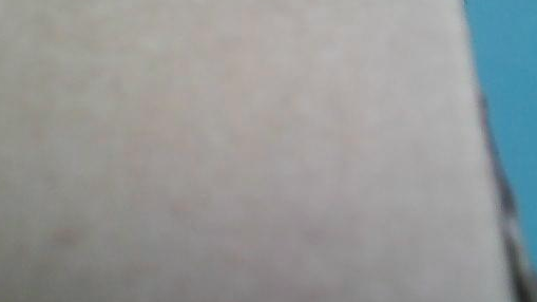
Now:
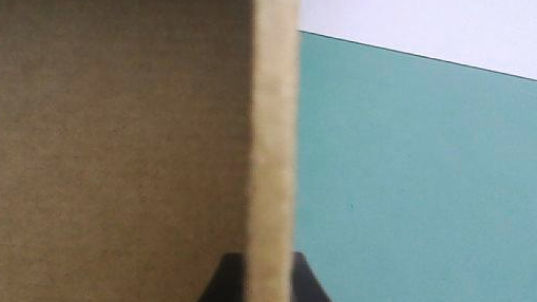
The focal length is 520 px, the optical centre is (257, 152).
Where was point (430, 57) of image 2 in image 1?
out of view
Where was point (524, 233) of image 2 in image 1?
out of view
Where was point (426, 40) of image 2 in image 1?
out of view
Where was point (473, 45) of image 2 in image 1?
out of view
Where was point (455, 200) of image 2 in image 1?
out of view
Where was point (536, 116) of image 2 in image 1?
out of view
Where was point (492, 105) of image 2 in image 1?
out of view
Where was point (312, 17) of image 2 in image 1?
out of view
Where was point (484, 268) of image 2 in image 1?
out of view
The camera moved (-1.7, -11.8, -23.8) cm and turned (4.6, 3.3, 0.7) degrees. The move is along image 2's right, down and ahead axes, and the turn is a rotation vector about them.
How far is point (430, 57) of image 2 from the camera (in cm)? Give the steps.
Match in image 1: out of view, so can't triangulate
Depth ≈ 63.0 cm
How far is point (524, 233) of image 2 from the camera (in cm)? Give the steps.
Match in image 1: out of view, so can't triangulate
Depth ≈ 51.0 cm
